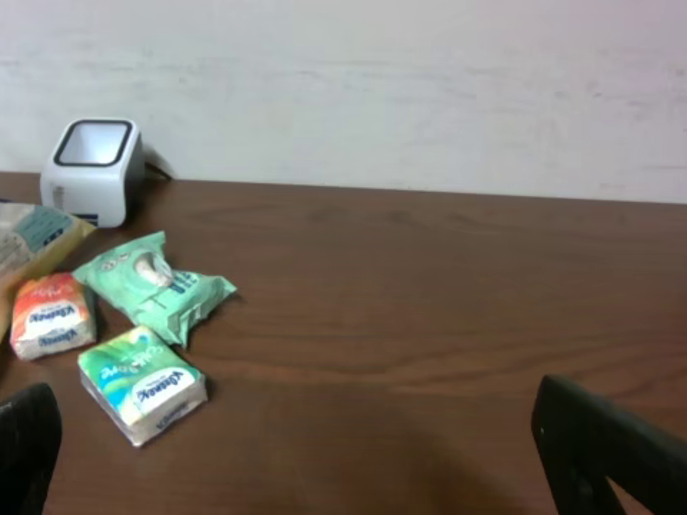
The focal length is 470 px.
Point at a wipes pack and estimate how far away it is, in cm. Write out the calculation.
Position in the image: (142, 384)
Edges: (102, 406), (174, 355)
Size in pixels = √((174 − 102)² + (406 − 355)²) = 88 px
Physical size ≈ 5.0 cm
Distance from the camera = focal length × physical size / size in pixels = 470 × 5.0 / 88 = 26.7 cm
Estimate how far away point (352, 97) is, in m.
0.55
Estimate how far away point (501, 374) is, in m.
0.33
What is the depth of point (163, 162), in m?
0.61
